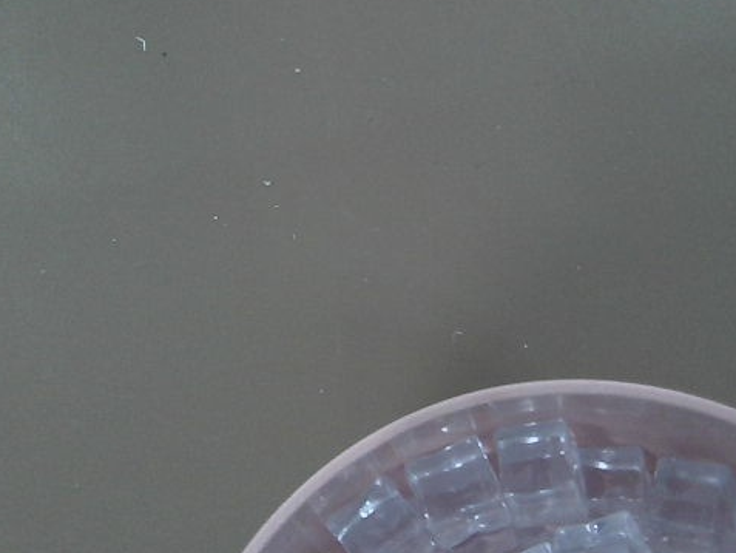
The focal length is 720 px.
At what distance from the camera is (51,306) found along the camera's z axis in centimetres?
29.0

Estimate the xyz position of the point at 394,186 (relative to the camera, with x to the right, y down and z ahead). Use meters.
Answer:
(0.010, -0.035, 0.281)

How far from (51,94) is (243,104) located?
0.083 m

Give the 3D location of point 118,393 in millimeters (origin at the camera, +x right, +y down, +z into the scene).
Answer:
(-97, 45, 280)

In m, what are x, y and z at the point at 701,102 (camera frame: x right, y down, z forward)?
(0.127, -0.066, 0.272)

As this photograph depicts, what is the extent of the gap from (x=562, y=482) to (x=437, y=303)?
0.090 meters

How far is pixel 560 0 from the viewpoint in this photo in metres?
0.286

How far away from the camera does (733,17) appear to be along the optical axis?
0.277 m

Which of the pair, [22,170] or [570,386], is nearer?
[570,386]

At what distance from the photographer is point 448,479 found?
205mm

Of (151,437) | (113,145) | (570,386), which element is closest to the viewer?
(570,386)

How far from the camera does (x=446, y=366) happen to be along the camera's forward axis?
0.877ft

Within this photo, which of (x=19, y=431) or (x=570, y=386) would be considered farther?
(x=19, y=431)

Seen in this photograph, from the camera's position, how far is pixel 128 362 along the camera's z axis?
282 millimetres

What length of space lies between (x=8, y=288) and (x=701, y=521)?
26.4 cm

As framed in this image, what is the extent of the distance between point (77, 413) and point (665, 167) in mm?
245

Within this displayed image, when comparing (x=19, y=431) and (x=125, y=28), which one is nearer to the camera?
(x=19, y=431)

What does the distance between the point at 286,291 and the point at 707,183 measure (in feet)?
0.539

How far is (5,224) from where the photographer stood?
0.298 m

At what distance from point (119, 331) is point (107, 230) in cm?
4.1

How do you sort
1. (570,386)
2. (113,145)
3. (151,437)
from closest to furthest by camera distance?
(570,386)
(151,437)
(113,145)

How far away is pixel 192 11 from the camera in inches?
12.01

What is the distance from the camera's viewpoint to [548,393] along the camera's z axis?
16.9 centimetres
